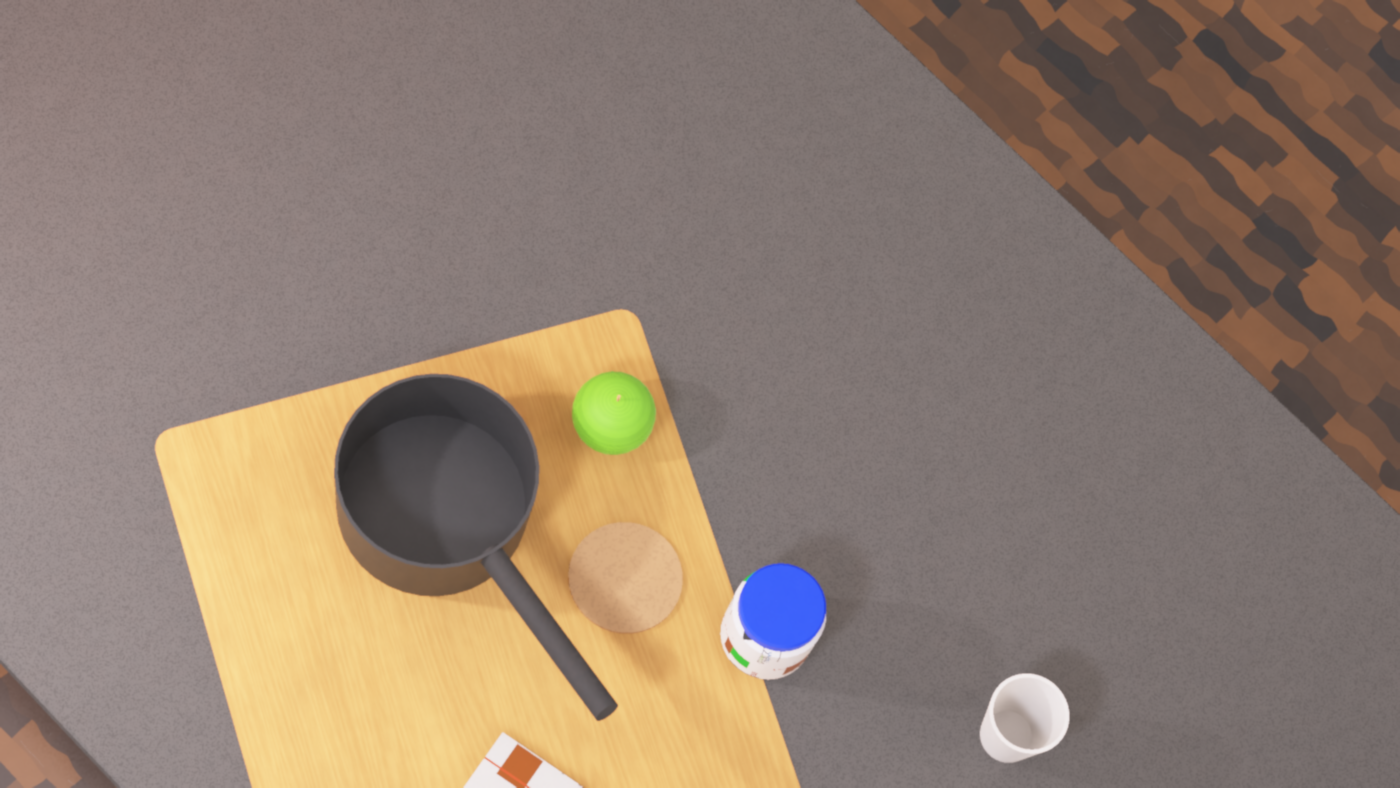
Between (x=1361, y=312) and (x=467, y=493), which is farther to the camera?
(x=1361, y=312)

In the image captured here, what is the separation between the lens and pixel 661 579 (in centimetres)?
248.0

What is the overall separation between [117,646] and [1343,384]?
1.605 metres

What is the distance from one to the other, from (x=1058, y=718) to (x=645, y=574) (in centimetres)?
37.1

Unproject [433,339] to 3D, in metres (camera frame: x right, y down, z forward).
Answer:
(-0.234, -0.048, 2.533)

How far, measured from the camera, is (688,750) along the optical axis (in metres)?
2.437

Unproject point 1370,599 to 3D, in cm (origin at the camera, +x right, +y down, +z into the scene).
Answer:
(59.5, 18.3, 256.3)

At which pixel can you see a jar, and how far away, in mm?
[773,621], 2380 mm

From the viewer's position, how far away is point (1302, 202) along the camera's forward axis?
11.388ft

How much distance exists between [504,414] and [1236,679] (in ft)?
2.231

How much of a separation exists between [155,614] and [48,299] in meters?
0.299

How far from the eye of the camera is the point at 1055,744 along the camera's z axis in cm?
239.5

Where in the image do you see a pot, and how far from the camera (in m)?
[449, 502], 2.479 m

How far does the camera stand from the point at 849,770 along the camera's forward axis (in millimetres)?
2450

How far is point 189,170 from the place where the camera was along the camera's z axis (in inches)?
100.66

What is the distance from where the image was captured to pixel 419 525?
2469mm

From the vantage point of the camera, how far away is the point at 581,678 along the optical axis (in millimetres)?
2323

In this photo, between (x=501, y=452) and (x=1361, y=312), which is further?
(x=1361, y=312)

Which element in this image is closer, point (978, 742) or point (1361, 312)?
point (978, 742)
